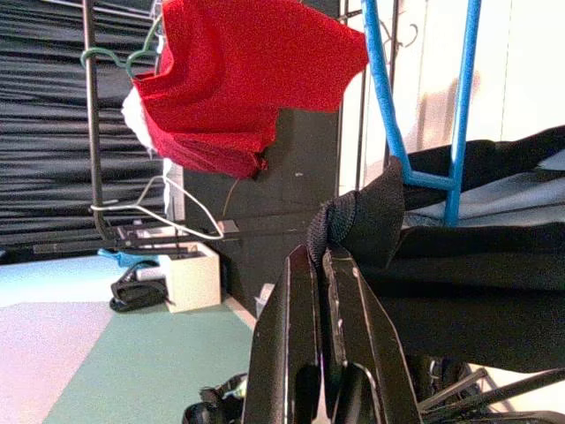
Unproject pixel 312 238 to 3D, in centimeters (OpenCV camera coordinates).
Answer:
(0.7, 0.8, 9.9)

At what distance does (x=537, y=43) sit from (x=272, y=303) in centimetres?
99.1

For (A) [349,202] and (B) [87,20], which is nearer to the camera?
(A) [349,202]

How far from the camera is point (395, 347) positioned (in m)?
0.071

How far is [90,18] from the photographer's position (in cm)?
69.4

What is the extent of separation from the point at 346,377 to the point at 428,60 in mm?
1120

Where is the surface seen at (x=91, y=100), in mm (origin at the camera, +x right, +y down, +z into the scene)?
(-396, -224, 720)

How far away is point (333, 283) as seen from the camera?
3.19 inches

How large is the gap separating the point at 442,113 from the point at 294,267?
102.1 cm

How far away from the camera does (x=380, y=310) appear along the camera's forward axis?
0.078 metres

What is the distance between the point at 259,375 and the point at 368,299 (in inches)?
1.12

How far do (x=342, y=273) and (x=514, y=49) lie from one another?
0.991m

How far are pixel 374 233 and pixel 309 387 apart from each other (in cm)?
5.8

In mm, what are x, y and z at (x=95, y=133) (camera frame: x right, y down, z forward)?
(-404, -162, 752)

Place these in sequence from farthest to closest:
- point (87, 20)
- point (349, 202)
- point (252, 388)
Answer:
point (87, 20)
point (349, 202)
point (252, 388)

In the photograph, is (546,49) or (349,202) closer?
(349,202)

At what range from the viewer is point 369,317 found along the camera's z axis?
74 mm

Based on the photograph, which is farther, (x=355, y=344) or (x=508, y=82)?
(x=508, y=82)

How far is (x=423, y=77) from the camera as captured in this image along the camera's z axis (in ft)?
3.340

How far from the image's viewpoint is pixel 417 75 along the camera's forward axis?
40.68 inches

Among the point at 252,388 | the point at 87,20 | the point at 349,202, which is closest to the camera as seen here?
the point at 252,388

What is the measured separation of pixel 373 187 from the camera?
11.8 centimetres

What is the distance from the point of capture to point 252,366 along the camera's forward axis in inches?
2.77
